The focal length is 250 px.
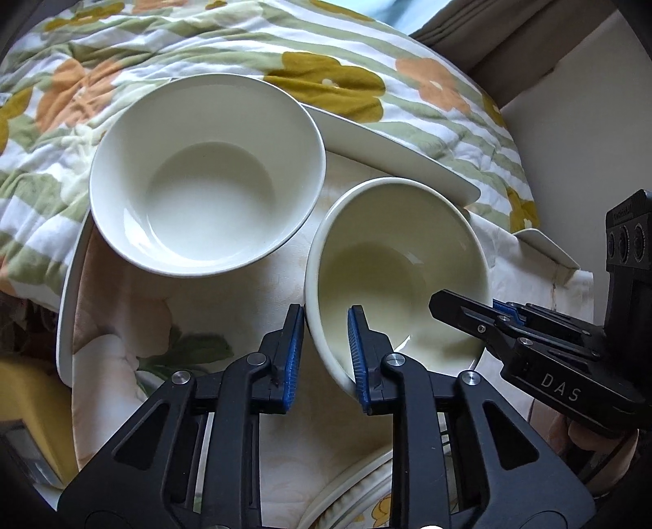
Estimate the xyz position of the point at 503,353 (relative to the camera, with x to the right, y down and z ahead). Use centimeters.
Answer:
(10.0, 5.8, 10.6)

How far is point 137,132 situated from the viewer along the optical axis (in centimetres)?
10.0

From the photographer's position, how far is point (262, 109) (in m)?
0.131

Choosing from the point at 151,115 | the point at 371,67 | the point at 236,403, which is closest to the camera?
the point at 236,403

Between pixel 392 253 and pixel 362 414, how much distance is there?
116mm

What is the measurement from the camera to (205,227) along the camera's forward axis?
0.145 meters

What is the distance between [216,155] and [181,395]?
149 millimetres

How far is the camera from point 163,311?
125 millimetres

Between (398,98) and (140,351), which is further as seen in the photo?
(398,98)

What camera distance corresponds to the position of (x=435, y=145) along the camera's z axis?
0.543m

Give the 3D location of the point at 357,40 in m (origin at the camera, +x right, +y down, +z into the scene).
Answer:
(0.093, -0.645, 0.559)

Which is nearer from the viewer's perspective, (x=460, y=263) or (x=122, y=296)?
(x=122, y=296)

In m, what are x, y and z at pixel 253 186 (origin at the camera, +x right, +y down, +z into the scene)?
(-0.050, -0.043, 0.160)

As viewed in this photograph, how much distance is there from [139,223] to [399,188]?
158 millimetres

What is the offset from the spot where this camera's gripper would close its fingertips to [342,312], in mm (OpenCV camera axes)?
(10, 3, 21)

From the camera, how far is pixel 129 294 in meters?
0.118

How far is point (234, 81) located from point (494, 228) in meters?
0.288

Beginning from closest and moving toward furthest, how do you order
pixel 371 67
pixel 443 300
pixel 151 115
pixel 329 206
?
1. pixel 151 115
2. pixel 443 300
3. pixel 329 206
4. pixel 371 67

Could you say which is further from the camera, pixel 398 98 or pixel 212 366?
pixel 398 98

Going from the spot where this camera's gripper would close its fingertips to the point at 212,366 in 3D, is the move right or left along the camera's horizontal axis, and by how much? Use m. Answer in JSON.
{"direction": "left", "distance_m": 0.068}

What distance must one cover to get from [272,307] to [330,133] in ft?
0.419

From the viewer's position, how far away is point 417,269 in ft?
0.549

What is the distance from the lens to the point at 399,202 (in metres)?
0.146

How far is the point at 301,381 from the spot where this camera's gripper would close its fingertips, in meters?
0.051

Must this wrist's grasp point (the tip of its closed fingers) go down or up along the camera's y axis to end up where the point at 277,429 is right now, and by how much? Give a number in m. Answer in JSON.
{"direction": "down", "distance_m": 0.078}

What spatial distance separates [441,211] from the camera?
14.8cm

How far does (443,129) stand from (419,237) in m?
0.606
